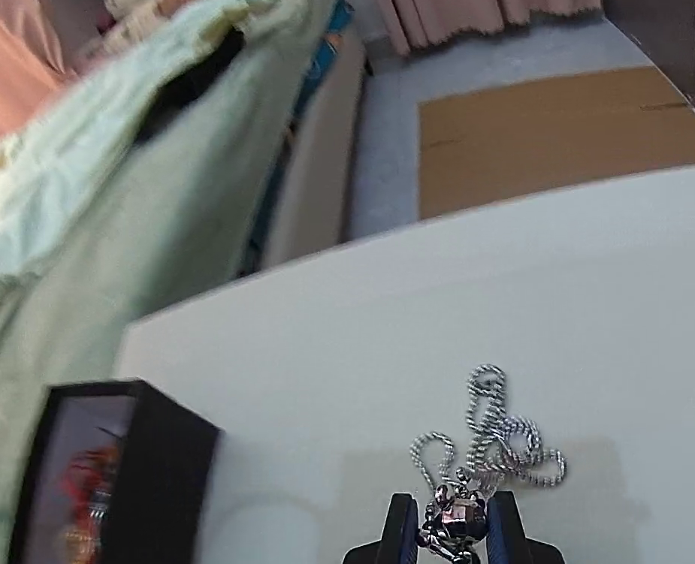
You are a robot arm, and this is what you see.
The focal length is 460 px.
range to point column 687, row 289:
0.157 meters
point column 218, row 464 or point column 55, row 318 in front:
point column 218, row 464
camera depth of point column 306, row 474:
0.188 meters
